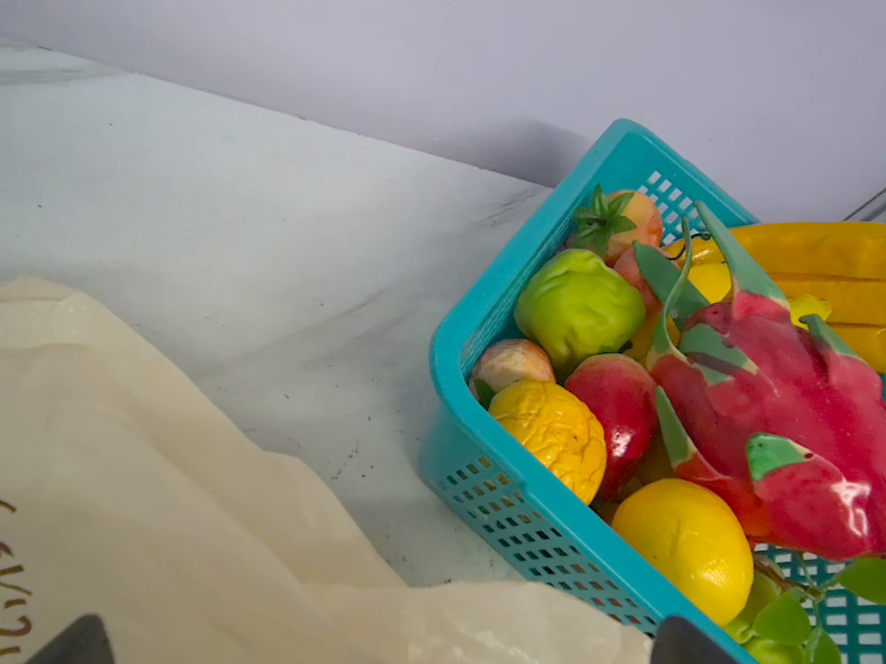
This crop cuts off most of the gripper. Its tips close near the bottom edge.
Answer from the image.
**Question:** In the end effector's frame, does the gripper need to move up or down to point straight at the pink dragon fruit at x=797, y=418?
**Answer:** down

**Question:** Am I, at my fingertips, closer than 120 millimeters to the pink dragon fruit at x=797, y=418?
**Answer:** no

